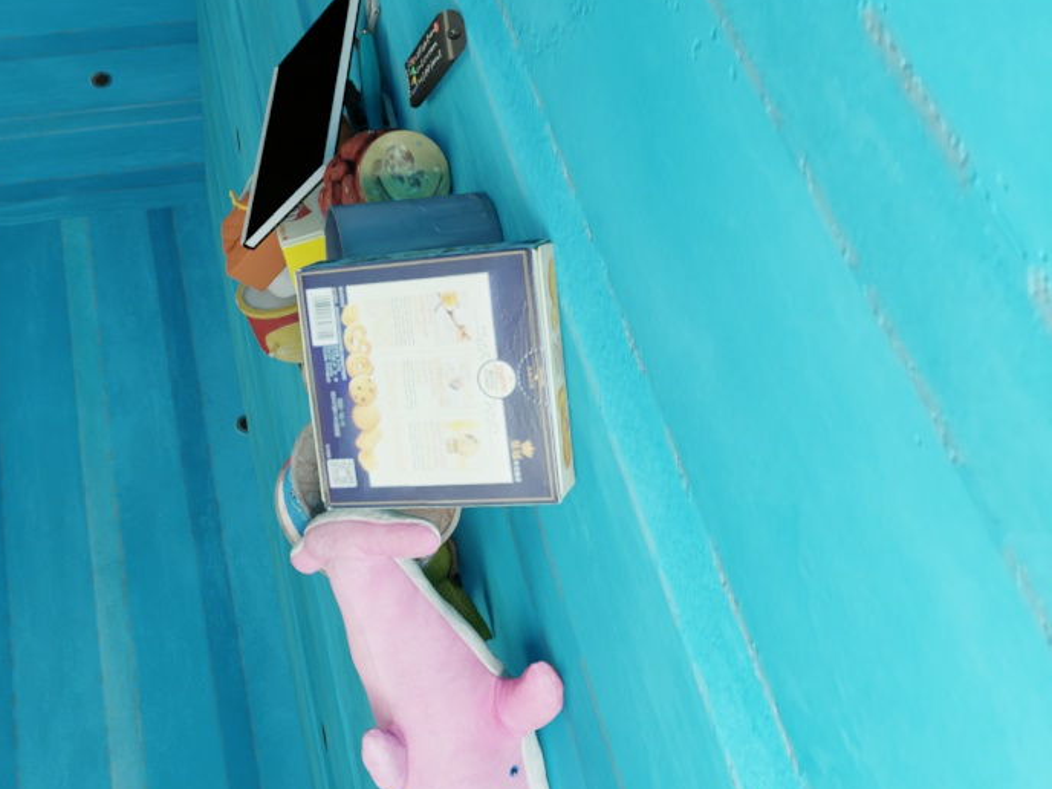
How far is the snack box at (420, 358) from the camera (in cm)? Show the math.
Edge pixels: (307, 376), (565, 376)
True size ~ 14.7 cm
Size in the image = 565 - 307 = 258 px
Focal length ~ 1400 px
Distance = focal length * true size / size in the image = 1400 * 14.7 / 258 = 79.8 cm
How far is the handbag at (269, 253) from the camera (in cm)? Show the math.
Edge pixels: (316, 168), (264, 290)
True size ~ 13.2 cm
Size in the image = sqrt((316 - 264)**2 + (290 - 168)**2) = 133 px
Distance = focal length * true size / size in the image = 1400 * 13.2 / 133 = 138.9 cm
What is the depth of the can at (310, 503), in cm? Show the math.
Edge pixels: (289, 452), (449, 542)
True size ~ 13.3 cm
Size in the image = sqrt((449 - 289)**2 + (542 - 452)**2) = 184 px
Distance = focal length * true size / size in the image = 1400 * 13.3 / 184 = 101.2 cm
